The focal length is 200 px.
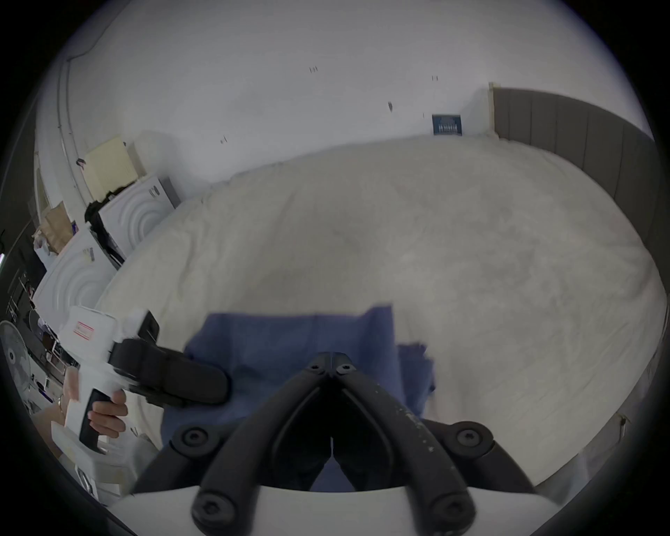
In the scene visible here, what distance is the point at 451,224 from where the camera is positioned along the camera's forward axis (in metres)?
0.250

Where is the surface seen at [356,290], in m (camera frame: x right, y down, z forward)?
(0.023, 0.024, 0.212)

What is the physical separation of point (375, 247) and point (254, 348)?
7.31 inches

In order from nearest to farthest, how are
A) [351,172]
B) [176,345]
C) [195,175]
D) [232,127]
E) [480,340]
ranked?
1. [480,340]
2. [176,345]
3. [351,172]
4. [232,127]
5. [195,175]

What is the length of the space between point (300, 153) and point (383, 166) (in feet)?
2.324

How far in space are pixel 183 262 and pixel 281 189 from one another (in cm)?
32.3

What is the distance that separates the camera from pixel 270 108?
80.6cm

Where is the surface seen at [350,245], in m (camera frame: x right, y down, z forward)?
(0.021, -0.031, 0.266)

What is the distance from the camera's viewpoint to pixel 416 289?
195 mm

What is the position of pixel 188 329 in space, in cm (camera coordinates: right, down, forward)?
(-20.6, 8.5, 22.2)

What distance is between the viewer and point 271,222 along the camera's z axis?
1.218 feet

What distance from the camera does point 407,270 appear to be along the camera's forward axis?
21.5cm

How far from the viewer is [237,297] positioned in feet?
0.798

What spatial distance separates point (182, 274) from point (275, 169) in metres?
0.646

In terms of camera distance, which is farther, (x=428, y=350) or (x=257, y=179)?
(x=257, y=179)

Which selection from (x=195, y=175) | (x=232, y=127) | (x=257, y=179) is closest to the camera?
(x=257, y=179)

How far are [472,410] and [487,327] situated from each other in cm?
7.8

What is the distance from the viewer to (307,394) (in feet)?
0.224

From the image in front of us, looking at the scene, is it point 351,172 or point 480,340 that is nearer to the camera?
point 480,340

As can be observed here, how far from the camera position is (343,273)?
0.766ft

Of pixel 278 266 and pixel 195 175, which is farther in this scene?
pixel 195 175

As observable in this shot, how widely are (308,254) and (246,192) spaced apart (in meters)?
0.495

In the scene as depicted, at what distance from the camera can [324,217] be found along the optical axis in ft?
1.104
